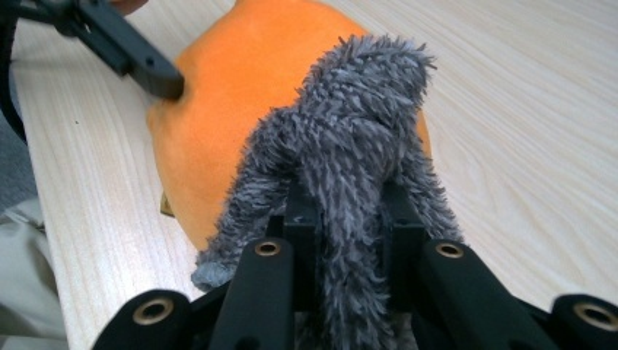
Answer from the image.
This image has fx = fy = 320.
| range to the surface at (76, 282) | 16.4 cm |
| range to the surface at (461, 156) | 22.2 cm |
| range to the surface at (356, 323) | 7.0 cm |
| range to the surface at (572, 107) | 25.7 cm |
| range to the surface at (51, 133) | 22.3 cm |
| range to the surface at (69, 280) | 16.5 cm |
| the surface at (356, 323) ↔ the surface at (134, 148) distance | 20.4 cm |
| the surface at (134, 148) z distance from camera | 21.8 cm |
